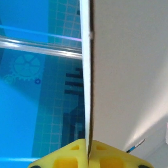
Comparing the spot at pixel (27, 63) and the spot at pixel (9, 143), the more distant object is the spot at pixel (27, 63).
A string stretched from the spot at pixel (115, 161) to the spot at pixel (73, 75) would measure seventy-one centimetres.
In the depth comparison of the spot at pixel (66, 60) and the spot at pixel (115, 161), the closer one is the spot at pixel (115, 161).
